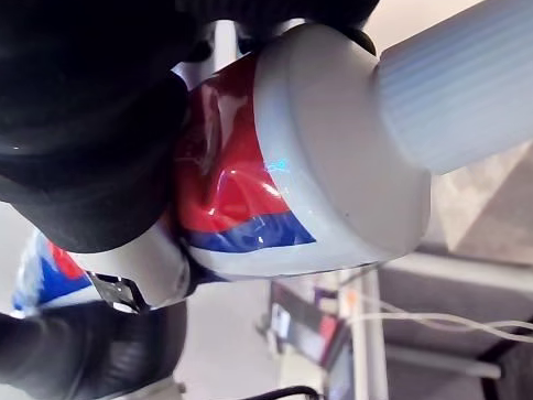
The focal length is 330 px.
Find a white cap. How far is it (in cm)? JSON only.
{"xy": [486, 60], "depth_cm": 6.1}
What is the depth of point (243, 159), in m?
0.067
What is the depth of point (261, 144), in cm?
6.4
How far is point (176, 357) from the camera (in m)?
0.180
